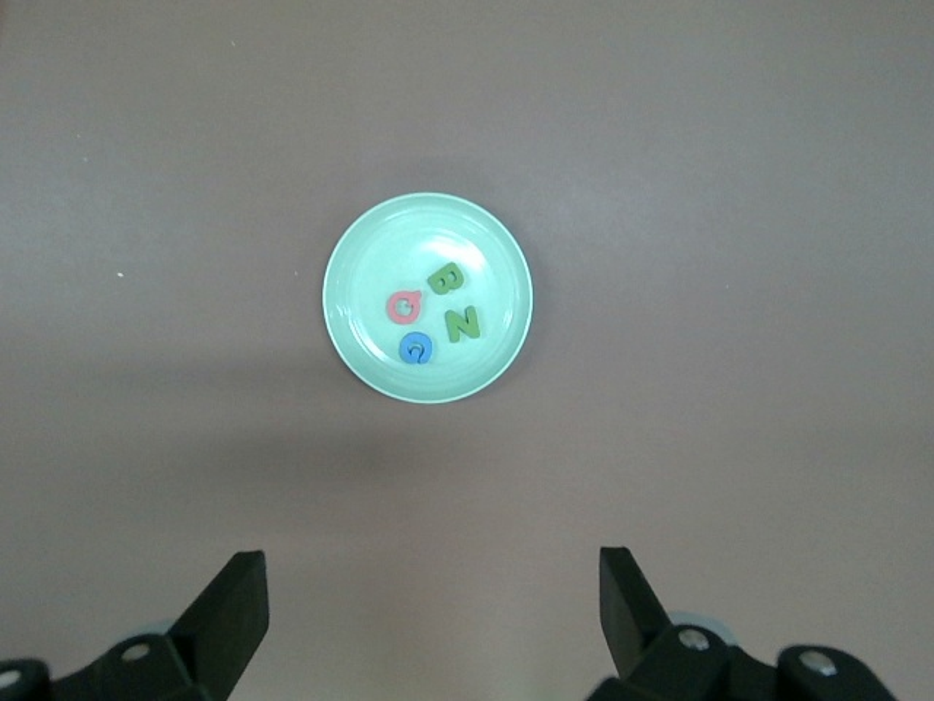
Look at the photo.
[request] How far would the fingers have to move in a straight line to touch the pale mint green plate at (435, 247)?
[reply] Approx. 0.414 m
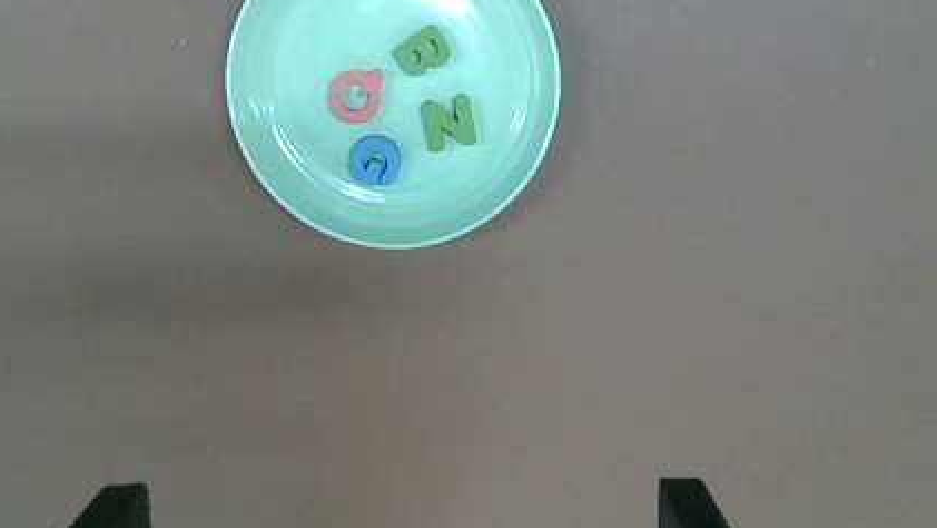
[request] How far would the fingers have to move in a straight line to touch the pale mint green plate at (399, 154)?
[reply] Approx. 0.378 m
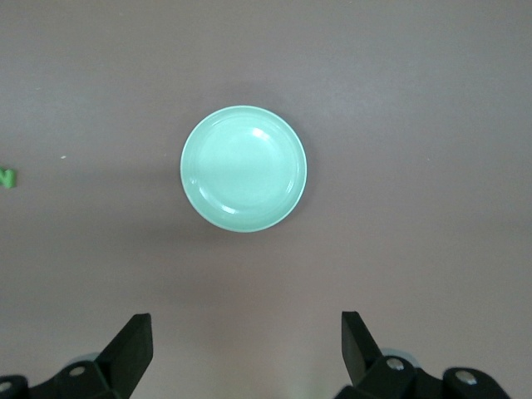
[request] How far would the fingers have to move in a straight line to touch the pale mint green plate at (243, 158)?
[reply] Approx. 0.375 m
